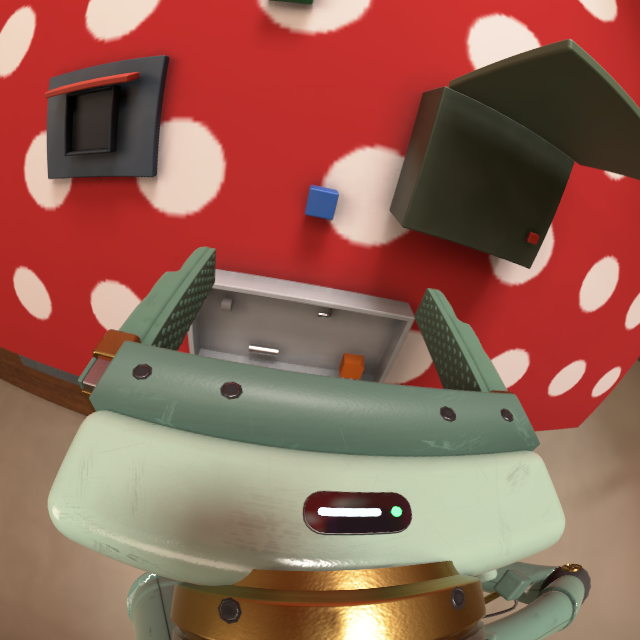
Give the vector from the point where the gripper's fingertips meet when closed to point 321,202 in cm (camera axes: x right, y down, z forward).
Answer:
(0.0, -10.0, 13.3)

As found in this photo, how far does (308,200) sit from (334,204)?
1.05 inches

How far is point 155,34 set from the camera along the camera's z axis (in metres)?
0.174

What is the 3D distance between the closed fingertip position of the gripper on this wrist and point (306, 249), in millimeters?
196

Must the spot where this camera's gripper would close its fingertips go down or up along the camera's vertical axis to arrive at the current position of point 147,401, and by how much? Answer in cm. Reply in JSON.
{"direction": "down", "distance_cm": 3.5}

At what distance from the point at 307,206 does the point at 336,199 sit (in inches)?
1.19

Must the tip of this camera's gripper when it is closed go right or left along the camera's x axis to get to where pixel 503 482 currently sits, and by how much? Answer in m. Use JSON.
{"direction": "right", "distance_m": 0.039}

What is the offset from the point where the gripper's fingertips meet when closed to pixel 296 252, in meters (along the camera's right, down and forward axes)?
(-0.028, -0.059, 0.187)

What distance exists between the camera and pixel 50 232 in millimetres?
299

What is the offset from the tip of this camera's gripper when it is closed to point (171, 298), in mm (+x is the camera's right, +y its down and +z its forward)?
(-55, 11, -52)

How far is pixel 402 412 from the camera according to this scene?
0.208 feet

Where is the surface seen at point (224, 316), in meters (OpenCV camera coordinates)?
(-0.127, -0.005, 0.382)

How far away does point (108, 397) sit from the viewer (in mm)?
49

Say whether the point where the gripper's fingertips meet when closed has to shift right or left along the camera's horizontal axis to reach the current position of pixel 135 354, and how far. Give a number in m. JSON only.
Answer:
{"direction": "left", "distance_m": 0.044}

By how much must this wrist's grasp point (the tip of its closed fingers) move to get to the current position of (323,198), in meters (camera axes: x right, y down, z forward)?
(0.002, -0.103, 0.130)

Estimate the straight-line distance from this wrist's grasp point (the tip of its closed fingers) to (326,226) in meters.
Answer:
0.189

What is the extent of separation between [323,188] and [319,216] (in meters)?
0.030

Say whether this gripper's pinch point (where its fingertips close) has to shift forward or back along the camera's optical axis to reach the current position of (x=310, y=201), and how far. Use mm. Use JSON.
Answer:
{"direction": "forward", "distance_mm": 132}

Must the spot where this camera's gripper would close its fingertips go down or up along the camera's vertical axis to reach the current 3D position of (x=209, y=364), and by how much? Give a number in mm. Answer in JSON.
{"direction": "down", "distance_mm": 29}

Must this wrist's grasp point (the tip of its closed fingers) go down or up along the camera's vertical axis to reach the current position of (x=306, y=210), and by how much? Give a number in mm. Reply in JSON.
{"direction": "up", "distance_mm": 93}
